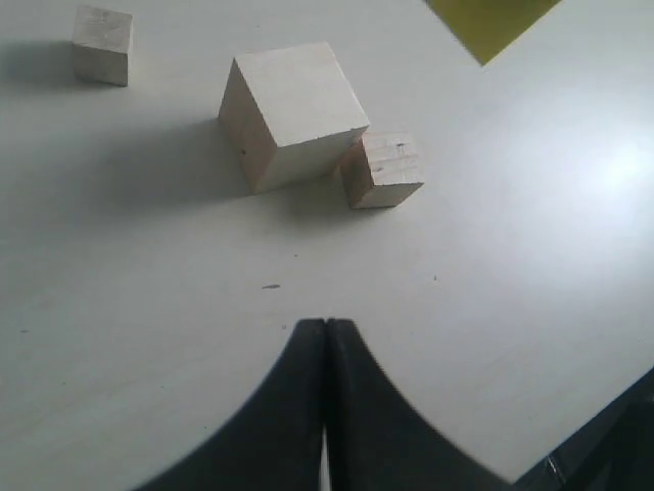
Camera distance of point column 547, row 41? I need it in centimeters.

I'd say 63.2 centimeters.

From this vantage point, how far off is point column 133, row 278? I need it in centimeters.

That's 35.5 centimeters.

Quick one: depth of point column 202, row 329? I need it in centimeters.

Around 35.8 centimeters.

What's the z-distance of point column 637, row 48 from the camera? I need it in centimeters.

Approximately 69.7 centimeters.

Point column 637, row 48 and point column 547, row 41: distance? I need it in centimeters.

16.6 centimeters or so.

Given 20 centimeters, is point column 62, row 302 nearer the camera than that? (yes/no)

no

